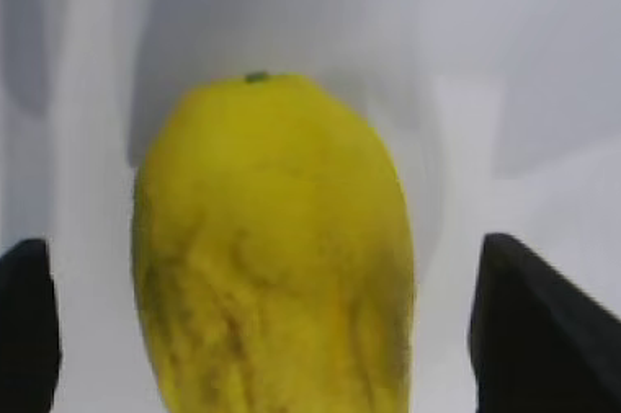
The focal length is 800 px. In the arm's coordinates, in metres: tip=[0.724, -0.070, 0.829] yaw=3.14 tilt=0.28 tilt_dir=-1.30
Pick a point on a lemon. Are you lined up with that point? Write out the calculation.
Lemon: pixel (275, 291)
Going straight down, the gripper lands at: (259, 291)
Offset right in the image ~ 0.002 m
Offset up in the image ~ 0.001 m
Image right, in the arm's axes = (cos(yaw), sin(yaw)) = (cos(3.14), sin(3.14)) = (-1.000, 0.002)
Image up, in the arm's axes = (-sin(yaw), cos(yaw)) = (-0.002, -1.000)
Move = offset right * image right + offset up * image up = 0.002 * (-1.000, 0.002) + 0.001 * (-0.002, -1.000) = (-0.002, -0.001) m
Target = tip + move = (0.724, -0.070) + (-0.002, -0.001) = (0.722, -0.071) m
Distance to move = sqrt((-0.002)**2 + (-0.001)**2) = 0.002 m
Lined up (within 0.02 m)? 0.002 < 0.02, so yes
